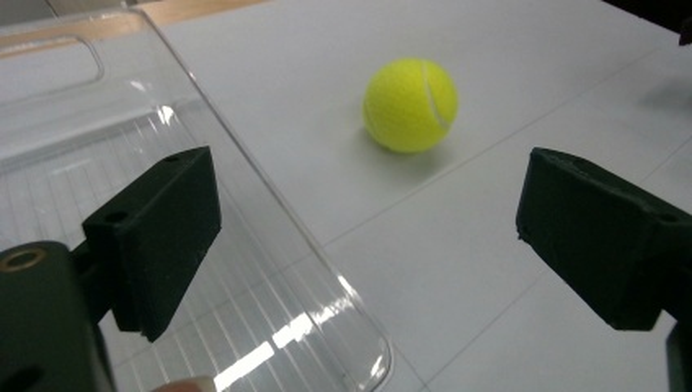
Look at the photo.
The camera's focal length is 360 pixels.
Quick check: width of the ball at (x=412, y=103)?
6.4 centimeters
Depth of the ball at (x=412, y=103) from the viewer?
22.8 centimeters
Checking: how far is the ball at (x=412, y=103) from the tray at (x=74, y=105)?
25.6 centimeters
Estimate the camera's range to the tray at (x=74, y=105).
27.1 centimeters
